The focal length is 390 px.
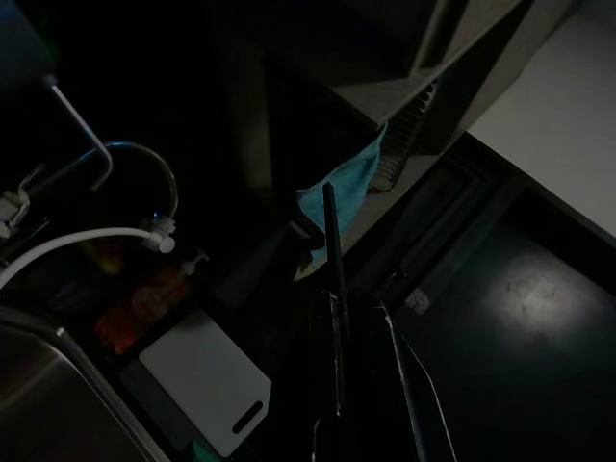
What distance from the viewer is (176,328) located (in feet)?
2.90

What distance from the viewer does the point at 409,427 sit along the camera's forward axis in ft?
0.21

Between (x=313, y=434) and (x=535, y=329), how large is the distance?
3.841 feet

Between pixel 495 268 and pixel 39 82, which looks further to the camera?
pixel 495 268

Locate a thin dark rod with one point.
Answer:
[331, 241]

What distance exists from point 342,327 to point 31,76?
0.38 metres

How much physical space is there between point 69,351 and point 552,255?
3.848ft

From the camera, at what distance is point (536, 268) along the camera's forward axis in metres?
1.07

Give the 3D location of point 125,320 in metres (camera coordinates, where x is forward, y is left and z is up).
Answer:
(0.757, 0.363, -0.177)

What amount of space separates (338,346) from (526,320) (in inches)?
45.09

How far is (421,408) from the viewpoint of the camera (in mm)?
69

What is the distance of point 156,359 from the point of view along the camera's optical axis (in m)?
0.86

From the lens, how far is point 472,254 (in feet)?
3.51

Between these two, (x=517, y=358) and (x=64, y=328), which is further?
(x=517, y=358)

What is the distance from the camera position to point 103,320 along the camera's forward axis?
2.445 feet

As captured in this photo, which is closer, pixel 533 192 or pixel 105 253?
pixel 105 253

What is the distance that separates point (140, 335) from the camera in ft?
2.53

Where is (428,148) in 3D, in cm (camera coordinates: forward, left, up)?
(84.7, -25.3, 17.6)
